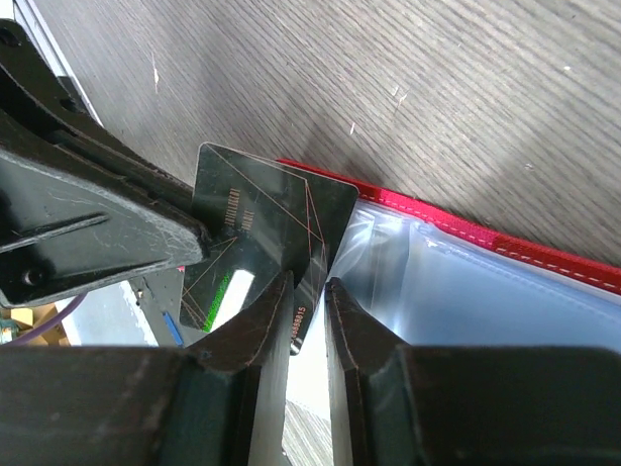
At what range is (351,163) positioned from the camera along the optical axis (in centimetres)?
14.3

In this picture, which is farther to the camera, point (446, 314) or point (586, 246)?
point (446, 314)

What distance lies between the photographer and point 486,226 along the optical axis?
0.111 m

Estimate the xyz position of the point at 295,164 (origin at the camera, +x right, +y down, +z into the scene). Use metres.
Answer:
(-0.006, -0.028, 0.164)

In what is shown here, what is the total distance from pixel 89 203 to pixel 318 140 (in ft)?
0.280

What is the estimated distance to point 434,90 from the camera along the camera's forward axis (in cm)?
11.4

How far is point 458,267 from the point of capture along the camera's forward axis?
11.1 cm

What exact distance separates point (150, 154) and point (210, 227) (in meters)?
0.166

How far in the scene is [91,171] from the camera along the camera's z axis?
134 millimetres

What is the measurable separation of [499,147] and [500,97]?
0.041 ft

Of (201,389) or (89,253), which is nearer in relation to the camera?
(201,389)

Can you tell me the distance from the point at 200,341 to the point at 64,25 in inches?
16.26

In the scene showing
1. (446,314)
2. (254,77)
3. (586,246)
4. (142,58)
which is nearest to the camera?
(586,246)

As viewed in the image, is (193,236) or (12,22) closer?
(193,236)

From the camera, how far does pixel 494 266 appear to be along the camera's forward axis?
103 millimetres

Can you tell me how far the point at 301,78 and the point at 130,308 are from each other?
1.054 feet

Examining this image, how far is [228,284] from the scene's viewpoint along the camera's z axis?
0.146 m

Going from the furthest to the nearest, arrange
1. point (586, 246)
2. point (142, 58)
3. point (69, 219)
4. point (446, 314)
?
point (142, 58)
point (69, 219)
point (446, 314)
point (586, 246)

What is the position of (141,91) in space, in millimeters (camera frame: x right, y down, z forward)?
(-114, -96, 268)

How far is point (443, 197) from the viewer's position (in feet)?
0.390

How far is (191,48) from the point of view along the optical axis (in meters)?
0.210

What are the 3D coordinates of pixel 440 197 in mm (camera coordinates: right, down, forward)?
(40, -11, 120)
